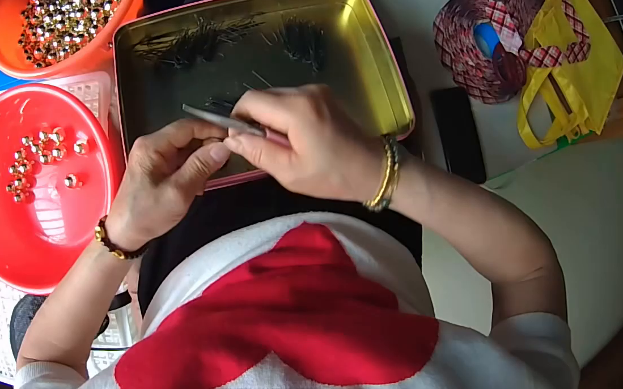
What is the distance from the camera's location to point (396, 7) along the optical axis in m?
0.547

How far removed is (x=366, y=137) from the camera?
0.782ft

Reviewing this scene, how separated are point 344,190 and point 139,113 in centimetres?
26.1

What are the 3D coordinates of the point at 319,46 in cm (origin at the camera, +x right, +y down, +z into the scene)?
(1.5, -17.5, 38.9)

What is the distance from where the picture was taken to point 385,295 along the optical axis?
26.6 cm

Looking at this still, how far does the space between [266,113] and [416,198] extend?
0.119 m

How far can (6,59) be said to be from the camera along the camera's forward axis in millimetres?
427

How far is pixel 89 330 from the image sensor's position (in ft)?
0.826

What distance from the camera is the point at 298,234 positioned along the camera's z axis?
290 millimetres

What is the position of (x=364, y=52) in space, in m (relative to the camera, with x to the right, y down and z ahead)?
(0.074, -0.176, 0.415)

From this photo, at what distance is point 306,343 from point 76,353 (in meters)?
0.216

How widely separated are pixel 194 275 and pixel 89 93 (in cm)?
43.1

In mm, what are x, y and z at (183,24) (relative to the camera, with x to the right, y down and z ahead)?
(-151, -210, 371)

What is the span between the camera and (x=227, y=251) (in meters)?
0.289

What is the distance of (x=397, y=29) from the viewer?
21.38 inches

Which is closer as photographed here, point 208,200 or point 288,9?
point 208,200

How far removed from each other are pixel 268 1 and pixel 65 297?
406 mm

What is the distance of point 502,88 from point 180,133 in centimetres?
54.1

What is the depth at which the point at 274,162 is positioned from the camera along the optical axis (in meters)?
0.232
